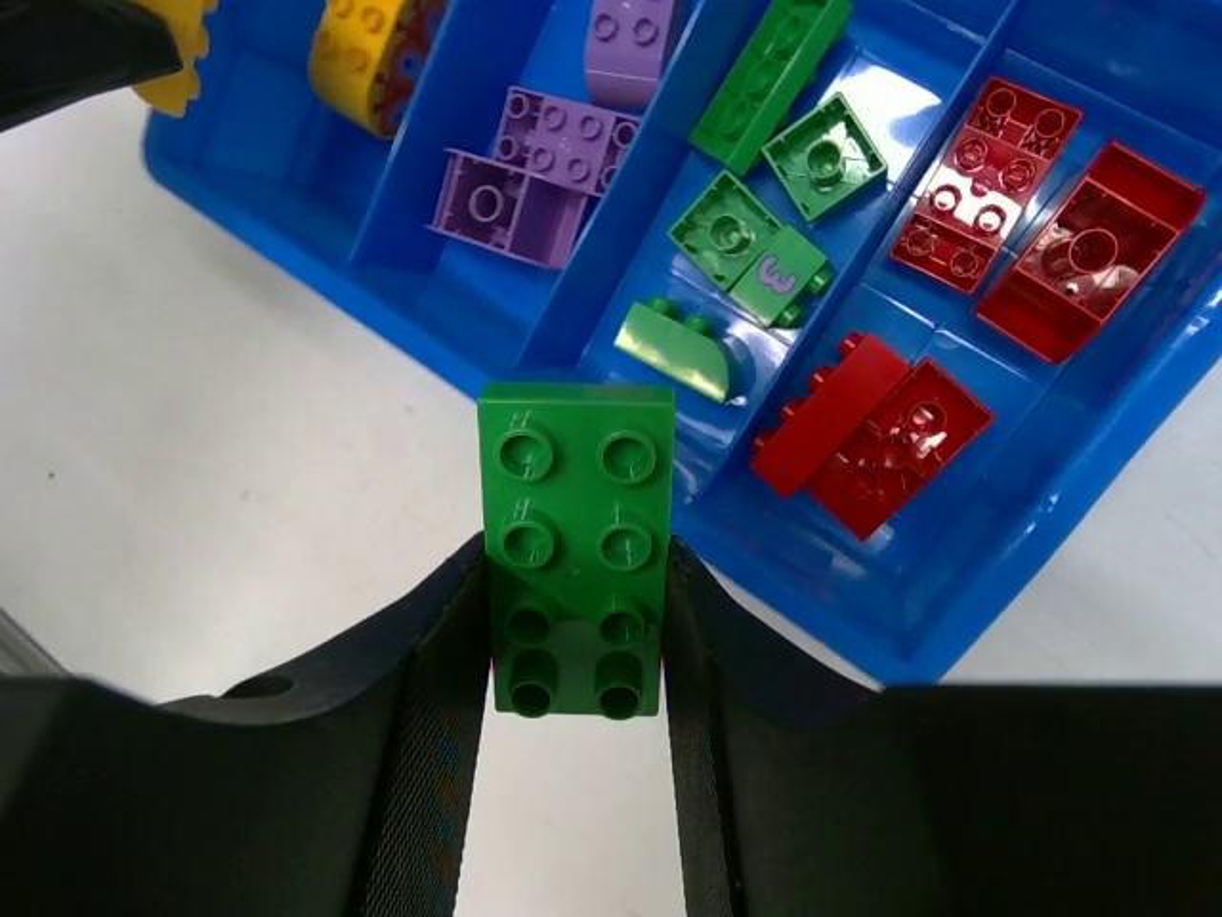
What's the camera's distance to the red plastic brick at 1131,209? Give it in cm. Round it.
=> About 21 cm.
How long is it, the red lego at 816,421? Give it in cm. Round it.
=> About 6 cm.
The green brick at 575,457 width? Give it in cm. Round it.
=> About 3 cm.
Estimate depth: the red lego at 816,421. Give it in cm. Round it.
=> About 26 cm.
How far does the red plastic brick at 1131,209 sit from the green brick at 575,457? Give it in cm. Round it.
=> About 20 cm.
